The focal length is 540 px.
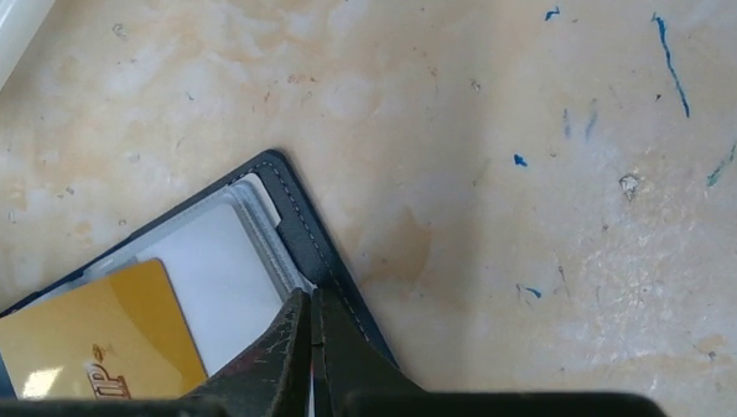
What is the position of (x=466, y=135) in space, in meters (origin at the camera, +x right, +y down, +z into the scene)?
(0.025, -0.019, 0.141)

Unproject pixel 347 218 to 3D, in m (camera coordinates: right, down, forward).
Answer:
(-0.006, 0.003, 0.151)

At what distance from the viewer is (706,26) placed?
126 millimetres

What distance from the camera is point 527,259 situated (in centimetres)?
14.2

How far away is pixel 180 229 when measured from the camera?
15.7cm

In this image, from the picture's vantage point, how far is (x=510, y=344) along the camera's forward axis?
146mm

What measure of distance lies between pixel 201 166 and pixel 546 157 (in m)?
0.10

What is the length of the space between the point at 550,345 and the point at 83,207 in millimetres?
150

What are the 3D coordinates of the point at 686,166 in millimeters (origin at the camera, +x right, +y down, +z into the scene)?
(74, -10, 130)

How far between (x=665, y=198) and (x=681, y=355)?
4.0cm

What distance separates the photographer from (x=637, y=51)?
12.9 cm

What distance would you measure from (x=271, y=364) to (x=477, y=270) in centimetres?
7.2

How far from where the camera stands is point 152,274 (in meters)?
0.16

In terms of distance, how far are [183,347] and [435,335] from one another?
76 millimetres

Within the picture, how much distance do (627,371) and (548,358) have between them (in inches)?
0.76

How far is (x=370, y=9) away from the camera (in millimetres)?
142

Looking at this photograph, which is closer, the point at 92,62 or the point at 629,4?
the point at 629,4

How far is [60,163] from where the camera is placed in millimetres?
171

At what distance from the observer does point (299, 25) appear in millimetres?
146

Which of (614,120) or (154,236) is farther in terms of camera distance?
(154,236)

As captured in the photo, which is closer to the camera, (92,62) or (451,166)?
(451,166)
